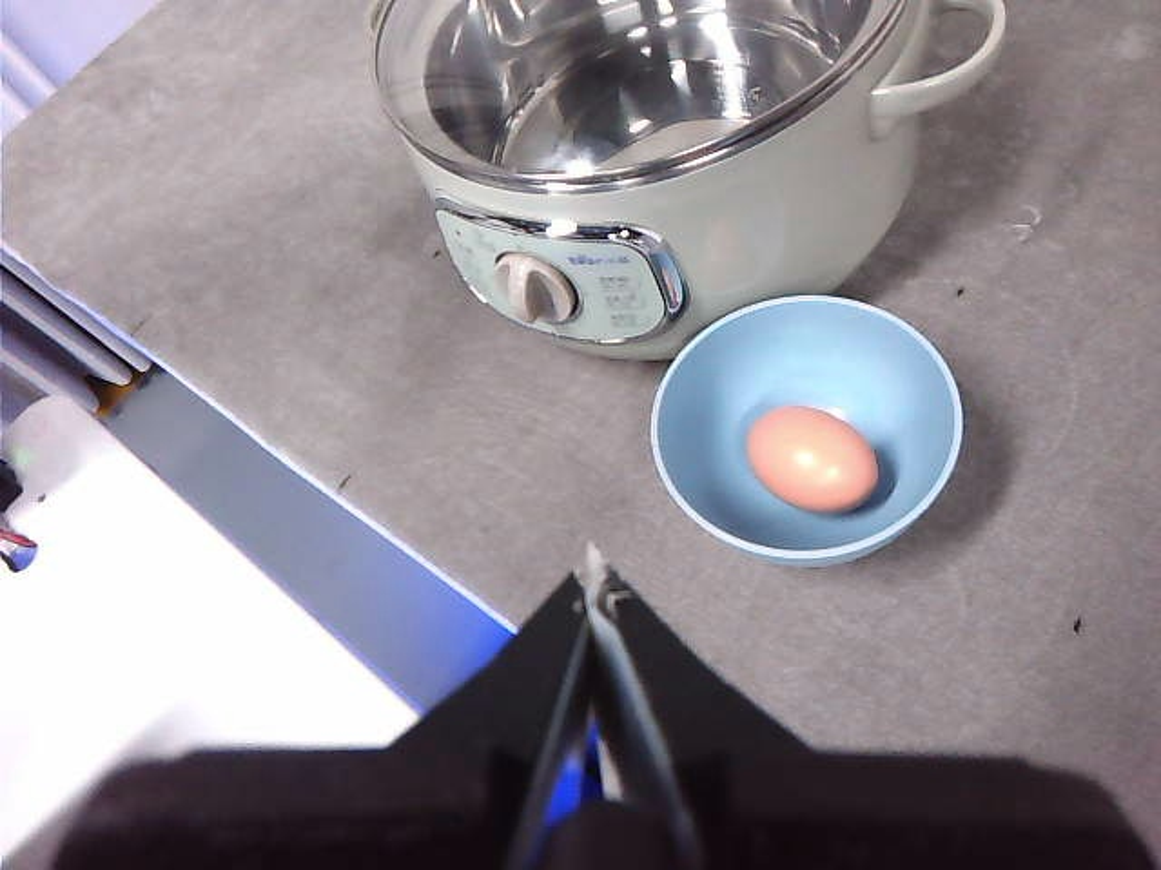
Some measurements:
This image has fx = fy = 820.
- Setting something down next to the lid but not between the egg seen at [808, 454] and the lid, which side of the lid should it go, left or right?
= left
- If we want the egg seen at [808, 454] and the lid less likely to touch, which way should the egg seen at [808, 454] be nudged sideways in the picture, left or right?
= right
